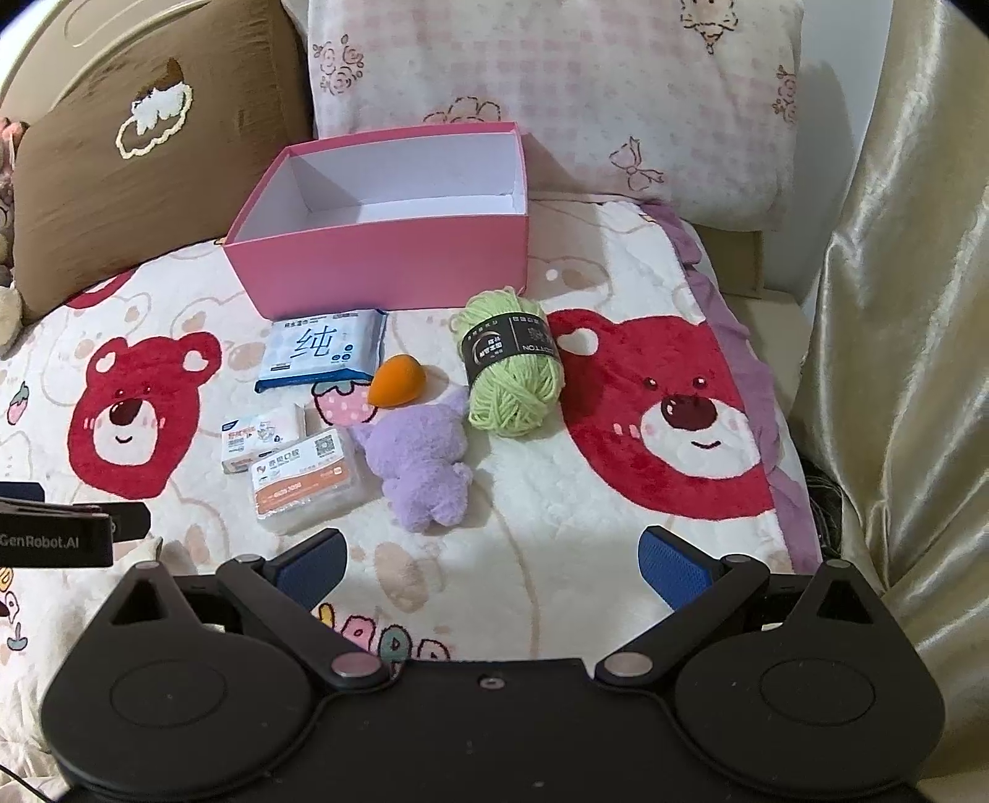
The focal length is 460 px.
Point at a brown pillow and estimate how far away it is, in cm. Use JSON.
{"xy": [146, 163], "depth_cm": 40.9}
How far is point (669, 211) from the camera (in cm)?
50.2
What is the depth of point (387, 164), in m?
0.487
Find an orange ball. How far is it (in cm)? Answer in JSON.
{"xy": [400, 380], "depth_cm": 37.1}
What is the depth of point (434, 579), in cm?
31.0
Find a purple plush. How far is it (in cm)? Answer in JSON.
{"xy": [417, 447], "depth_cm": 32.8}
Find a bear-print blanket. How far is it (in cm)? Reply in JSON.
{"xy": [122, 388], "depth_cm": 41.5}
